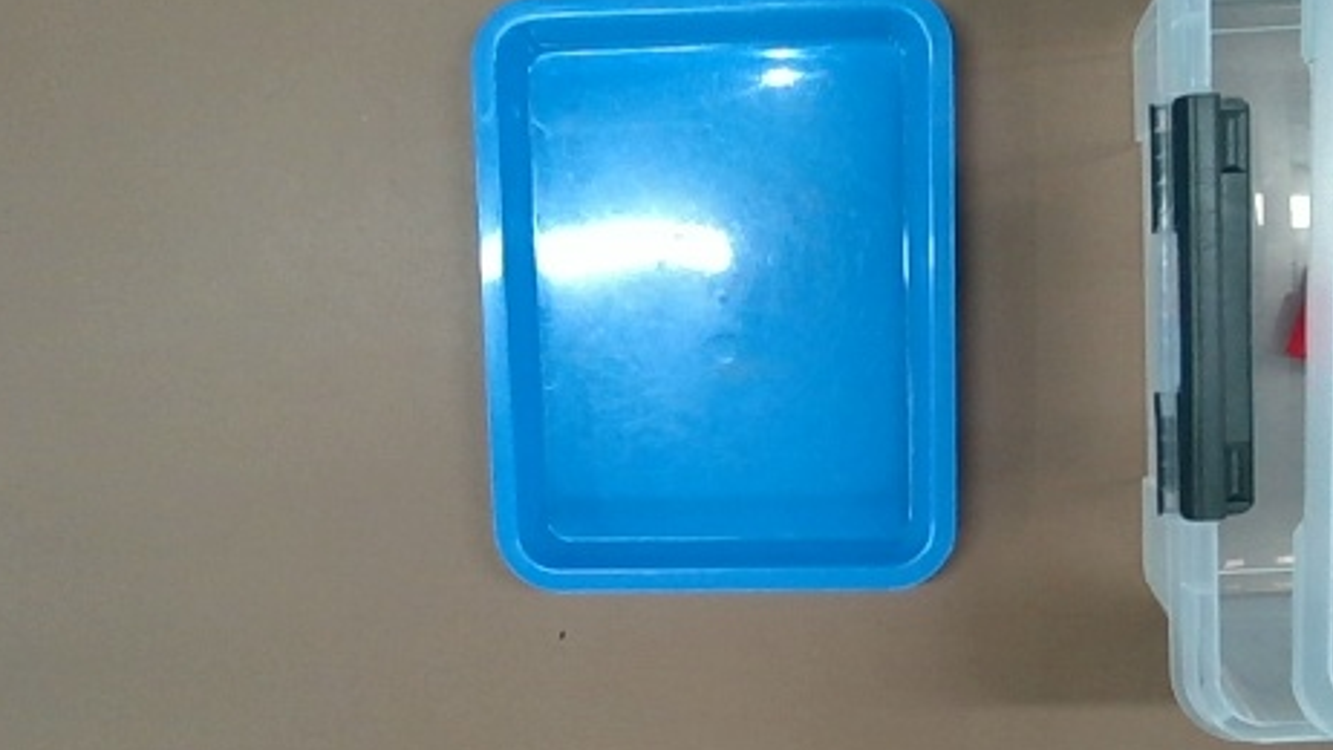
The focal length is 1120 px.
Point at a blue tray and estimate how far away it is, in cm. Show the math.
Position in the image: (719, 168)
Edge pixels: (484, 297), (954, 283)
Span in the image = √((954 - 484)² + (297 - 283)²) = 470 px
Real span ≈ 26.5 cm
Depth = focal length · real span / span in the image = 1120 · 26.5 / 470 = 63.1 cm
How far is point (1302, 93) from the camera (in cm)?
62.1
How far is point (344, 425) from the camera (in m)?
0.67
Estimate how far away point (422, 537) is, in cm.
67.9
